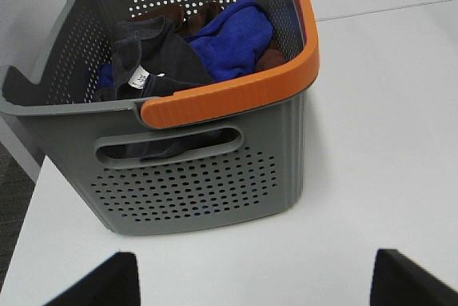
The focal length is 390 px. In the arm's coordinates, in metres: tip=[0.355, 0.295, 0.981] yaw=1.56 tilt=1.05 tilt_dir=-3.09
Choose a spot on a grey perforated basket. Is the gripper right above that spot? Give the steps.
Grey perforated basket: pixel (193, 188)
Where the gripper would land: below the picture
Gap right in the picture ~ -0.073 m
Gap up in the picture ~ 0.174 m
Picture right, in the arm's axes = (cos(yaw), sin(yaw)) = (cos(1.56), sin(1.56)) = (0.011, 1.000)
Picture up, in the arm's axes = (-sin(yaw), cos(yaw)) = (-1.000, 0.011)
Move = gap right * picture right + gap up * picture up = -0.073 * (0.011, 1.000) + 0.174 * (-1.000, 0.011) = (-0.175, -0.071) m
Goal = tip + move = (0.355, 0.295) + (-0.175, -0.071) = (0.180, 0.224) m
Length of the move = sqrt((-0.175)**2 + (-0.071)**2) = 0.189 m
Lined up (within 0.02 m)? 0.189 >= 0.02, so no
